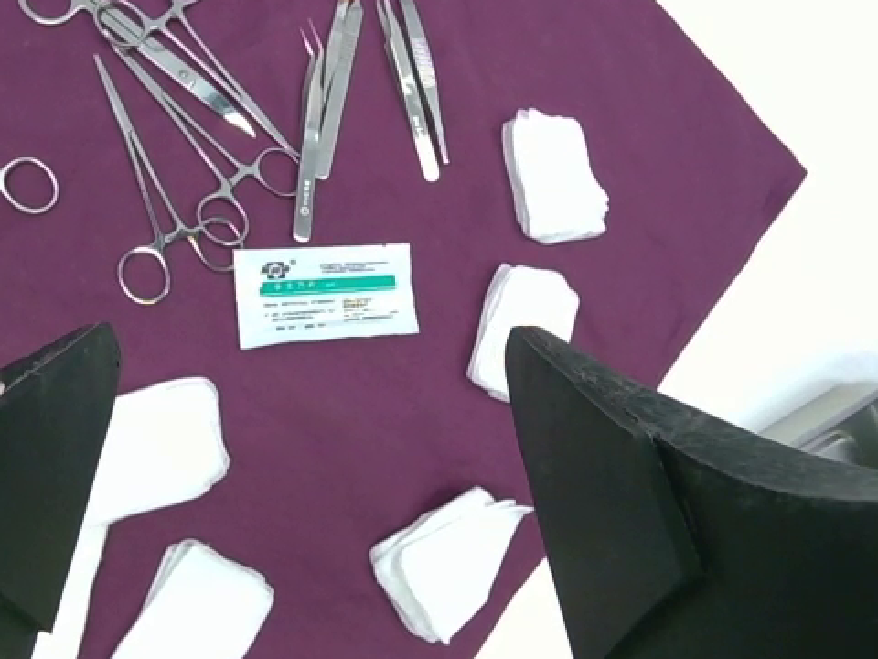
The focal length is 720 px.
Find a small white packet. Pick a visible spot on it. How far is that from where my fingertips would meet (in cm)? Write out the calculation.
Where the fingertips would meet: at (309, 339), depth: about 14.9 cm
Small white packet: at (299, 295), depth: about 36.1 cm
Ahead = object depth - fingertip depth = 36.1 - 14.9 = 21.2 cm
Right of the fingertips: about -1.4 cm
Down from the fingertips: about 0.1 cm
Straight-line distance = sqrt(ahead^2 + right^2 + down^2) = sqrt(21.2^2 + (-1.4)^2 + 0.1^2) = 21.2 cm
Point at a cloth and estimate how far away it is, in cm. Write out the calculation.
Location: (436, 570)
Edge pixels: (396, 611), (494, 502)
Size in the image = sqrt((494 - 396)^2 + (611 - 502)^2) = 147 px
Physical size: about 7.0 cm
Depth = focal length * physical size / size in the image = 720 * 7.0 / 147 = 34.3 cm
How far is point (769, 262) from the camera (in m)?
0.45
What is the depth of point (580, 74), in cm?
43.8
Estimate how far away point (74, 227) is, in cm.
33.9
